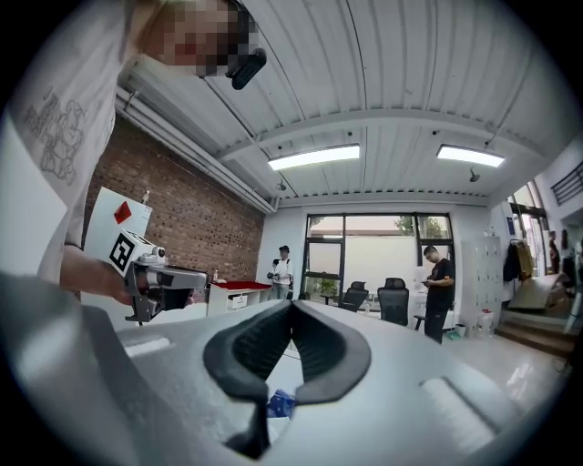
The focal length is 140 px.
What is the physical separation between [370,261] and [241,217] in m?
3.014

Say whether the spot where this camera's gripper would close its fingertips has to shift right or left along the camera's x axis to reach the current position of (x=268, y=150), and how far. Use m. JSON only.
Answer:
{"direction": "left", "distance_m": 0.390}

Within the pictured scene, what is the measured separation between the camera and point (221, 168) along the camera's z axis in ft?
6.163

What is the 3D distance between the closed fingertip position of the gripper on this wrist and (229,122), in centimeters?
220.2

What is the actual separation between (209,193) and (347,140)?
234.8 cm

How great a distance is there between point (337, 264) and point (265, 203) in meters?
2.156

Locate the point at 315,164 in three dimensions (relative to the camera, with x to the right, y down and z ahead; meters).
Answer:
(0.378, -1.153, 2.179)

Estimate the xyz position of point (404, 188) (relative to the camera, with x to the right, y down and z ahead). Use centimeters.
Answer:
(230.7, -90.4, 234.5)

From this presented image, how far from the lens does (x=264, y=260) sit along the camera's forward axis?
3.390m

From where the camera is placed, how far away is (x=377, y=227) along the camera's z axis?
291.6cm

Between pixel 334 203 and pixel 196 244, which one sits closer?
pixel 196 244

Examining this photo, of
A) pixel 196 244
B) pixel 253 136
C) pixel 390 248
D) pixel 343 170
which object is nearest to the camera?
pixel 253 136

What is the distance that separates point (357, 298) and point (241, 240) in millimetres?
2569

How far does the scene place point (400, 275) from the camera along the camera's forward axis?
2.454 meters

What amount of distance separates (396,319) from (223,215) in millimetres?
3333

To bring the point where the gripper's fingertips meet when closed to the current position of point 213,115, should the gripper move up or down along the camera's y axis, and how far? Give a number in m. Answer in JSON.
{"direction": "up", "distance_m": 1.577}

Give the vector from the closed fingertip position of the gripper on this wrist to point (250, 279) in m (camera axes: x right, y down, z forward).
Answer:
(-1.018, 1.105, 3.036)

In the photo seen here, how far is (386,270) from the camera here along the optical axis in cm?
259.9

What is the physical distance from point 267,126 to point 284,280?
2761 mm

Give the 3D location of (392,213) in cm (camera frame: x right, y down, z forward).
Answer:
(231.6, -43.8, 280.8)

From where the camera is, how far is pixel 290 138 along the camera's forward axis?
4.962 ft

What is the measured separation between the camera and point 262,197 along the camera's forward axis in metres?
3.521

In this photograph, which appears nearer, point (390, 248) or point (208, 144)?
point (208, 144)

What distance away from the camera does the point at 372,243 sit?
287.4 cm

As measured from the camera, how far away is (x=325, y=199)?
3.088 m

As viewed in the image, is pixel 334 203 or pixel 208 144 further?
pixel 334 203

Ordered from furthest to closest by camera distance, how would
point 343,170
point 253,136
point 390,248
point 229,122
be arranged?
point 390,248 > point 343,170 > point 253,136 > point 229,122
